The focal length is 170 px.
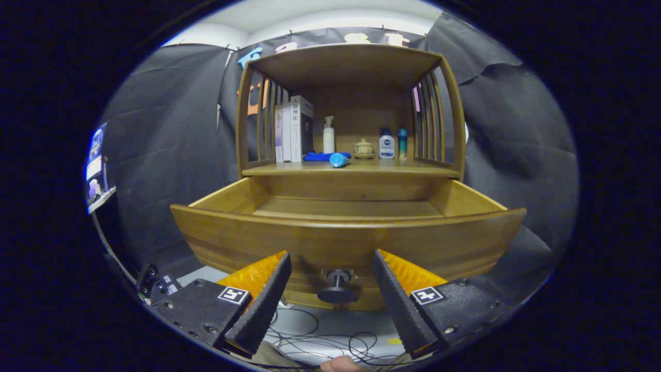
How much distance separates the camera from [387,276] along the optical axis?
9.8cm

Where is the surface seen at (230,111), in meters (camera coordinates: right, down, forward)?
(-0.789, -0.660, 0.926)

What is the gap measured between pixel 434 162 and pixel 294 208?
0.441 meters

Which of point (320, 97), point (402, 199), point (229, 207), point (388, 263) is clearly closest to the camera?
point (388, 263)

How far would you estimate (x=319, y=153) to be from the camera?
66.9 centimetres

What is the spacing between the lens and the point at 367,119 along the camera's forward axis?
61.6 cm

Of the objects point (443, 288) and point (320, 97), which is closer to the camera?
point (443, 288)

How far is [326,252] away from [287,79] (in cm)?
64.0

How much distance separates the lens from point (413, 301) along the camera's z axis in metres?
0.060

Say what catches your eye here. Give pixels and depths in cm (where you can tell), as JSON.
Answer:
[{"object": "light grey floor", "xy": [356, 325]}, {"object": "white pump bottle", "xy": [329, 135], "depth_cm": 61.2}, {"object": "pale ceiling", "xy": [320, 15]}, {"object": "countertop", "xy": [356, 168], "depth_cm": 36.7}, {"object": "brown wooden cabinet", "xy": [351, 67], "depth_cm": 39.5}, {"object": "open drawer", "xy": [346, 243], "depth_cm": 14.1}]

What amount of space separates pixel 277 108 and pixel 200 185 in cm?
86.6

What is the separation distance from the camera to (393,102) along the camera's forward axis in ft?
1.890

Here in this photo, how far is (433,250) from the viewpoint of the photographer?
13.9 centimetres

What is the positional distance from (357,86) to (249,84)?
0.433m

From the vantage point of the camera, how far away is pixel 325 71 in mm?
424

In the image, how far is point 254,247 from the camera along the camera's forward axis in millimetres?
155

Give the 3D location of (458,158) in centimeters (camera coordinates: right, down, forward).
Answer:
(28.9, -7.8, 30.3)

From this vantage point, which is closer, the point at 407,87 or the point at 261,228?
the point at 261,228
